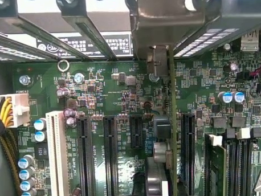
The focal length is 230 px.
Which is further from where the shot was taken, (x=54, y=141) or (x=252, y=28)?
(x=54, y=141)

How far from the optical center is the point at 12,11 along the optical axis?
7.0 centimetres

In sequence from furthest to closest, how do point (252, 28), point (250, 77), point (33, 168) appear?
point (33, 168) > point (250, 77) > point (252, 28)

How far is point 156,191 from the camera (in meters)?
0.11

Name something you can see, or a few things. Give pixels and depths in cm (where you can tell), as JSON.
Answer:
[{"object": "gpu", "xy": [171, 143]}, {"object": "motherboard", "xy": [105, 92], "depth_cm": 17.8}]

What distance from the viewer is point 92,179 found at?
0.18m

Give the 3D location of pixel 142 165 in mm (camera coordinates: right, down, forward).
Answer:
(10, 55, 180)

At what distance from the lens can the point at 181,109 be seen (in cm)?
17.7

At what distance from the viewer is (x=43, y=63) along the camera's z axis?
0.18m

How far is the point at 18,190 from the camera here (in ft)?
0.59

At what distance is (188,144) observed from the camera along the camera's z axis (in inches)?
6.68

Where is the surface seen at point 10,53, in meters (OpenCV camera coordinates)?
(-0.070, -0.026, 0.136)

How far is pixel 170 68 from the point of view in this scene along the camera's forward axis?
0.357 feet

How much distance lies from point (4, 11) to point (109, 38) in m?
0.11

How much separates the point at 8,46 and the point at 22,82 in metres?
0.07

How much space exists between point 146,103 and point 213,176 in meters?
0.08

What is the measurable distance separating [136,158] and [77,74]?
81 mm

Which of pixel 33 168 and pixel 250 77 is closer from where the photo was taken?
pixel 250 77
